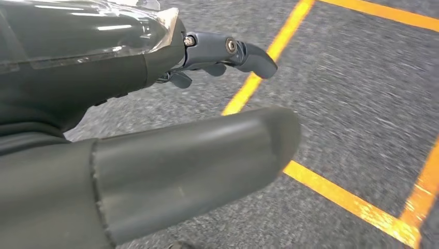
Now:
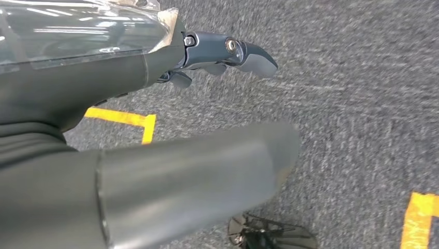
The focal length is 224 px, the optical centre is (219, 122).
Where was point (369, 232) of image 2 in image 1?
out of view
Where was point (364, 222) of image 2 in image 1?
out of view
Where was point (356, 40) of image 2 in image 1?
[313, 114]
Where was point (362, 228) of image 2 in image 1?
out of view
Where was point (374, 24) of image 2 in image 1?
[327, 104]
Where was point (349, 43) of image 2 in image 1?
[307, 115]
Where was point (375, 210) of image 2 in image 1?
out of view
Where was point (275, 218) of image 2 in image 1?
out of view
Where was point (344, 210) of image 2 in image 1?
out of view
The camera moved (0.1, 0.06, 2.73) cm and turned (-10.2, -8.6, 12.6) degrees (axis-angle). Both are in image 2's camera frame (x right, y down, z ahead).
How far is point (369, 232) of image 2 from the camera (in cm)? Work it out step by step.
Same point in image 1: out of view, so can't triangulate
Estimated depth: about 41.1 cm
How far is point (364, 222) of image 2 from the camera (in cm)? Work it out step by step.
Same point in image 1: out of view, so can't triangulate
Estimated depth: about 41.5 cm
